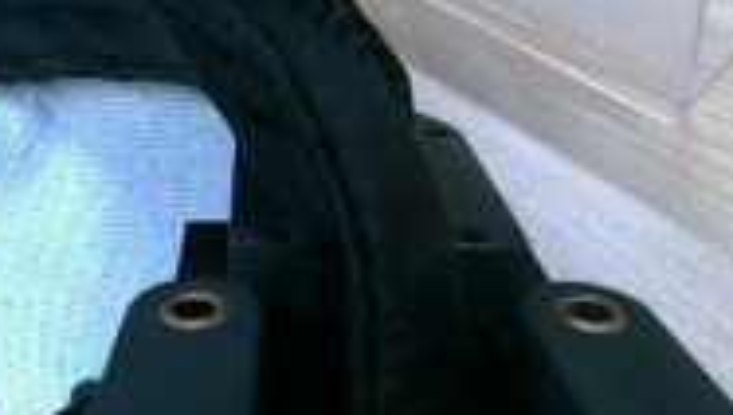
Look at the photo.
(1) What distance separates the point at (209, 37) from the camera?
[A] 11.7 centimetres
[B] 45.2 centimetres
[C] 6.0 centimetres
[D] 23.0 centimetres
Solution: A
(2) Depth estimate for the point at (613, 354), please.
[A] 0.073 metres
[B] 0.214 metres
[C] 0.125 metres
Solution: A
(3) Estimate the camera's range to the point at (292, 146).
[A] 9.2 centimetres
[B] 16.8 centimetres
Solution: A
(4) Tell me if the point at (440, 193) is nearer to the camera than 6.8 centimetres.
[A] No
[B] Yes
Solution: A
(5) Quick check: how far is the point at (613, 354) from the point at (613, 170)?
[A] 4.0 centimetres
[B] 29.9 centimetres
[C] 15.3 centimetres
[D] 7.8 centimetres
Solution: C
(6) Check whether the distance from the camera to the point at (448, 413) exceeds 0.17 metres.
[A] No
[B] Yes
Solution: A
